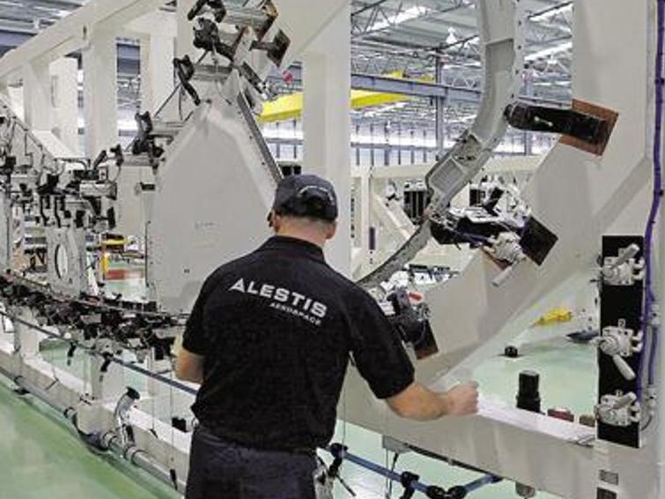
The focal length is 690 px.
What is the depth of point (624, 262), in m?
1.425
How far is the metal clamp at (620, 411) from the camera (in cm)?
142.0
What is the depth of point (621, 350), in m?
1.405
